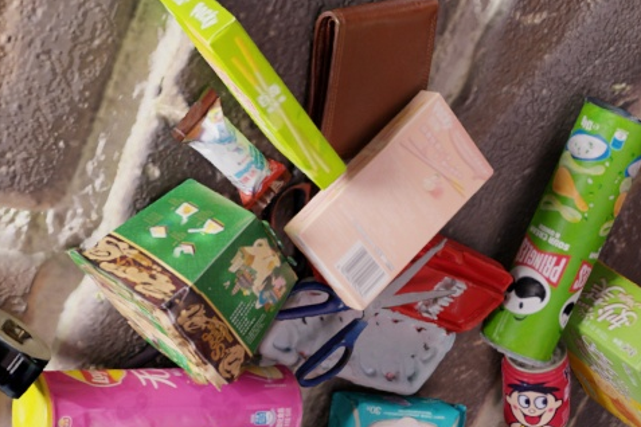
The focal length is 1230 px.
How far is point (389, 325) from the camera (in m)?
1.021
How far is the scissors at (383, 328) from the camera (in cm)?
98.9
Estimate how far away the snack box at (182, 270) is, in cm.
89.2
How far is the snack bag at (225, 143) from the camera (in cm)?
89.4
